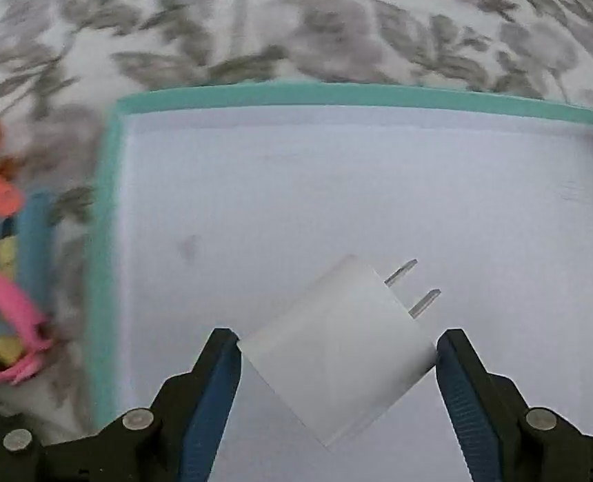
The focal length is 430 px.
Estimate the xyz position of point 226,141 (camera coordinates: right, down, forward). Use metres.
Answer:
(-0.033, -0.047, 0.195)

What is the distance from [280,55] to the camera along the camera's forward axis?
21.4 centimetres

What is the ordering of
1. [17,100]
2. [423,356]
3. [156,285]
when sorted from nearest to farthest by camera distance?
1. [423,356]
2. [156,285]
3. [17,100]

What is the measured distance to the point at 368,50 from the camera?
0.720 feet

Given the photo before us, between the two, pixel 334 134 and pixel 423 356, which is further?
pixel 334 134

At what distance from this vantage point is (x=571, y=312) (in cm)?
18.7

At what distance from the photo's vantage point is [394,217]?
19.2 cm

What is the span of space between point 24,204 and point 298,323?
0.472ft

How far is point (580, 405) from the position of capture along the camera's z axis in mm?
174

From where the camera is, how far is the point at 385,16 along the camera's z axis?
0.228 meters

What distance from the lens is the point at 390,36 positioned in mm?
224

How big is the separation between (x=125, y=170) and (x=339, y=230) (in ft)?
0.333

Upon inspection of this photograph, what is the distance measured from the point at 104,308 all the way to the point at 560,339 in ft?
0.692

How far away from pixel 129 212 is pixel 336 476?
146 mm

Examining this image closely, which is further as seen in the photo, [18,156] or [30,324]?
[18,156]

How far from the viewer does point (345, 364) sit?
10.6cm

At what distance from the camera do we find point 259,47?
0.704 ft

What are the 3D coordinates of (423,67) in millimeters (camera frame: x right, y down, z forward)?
(71, -99, 220)

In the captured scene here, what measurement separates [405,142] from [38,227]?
18.0 cm

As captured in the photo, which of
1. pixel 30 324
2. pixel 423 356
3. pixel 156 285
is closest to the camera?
pixel 423 356

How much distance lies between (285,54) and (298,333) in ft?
0.540

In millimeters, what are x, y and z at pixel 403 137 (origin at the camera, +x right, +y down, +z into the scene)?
(53, -52, 203)
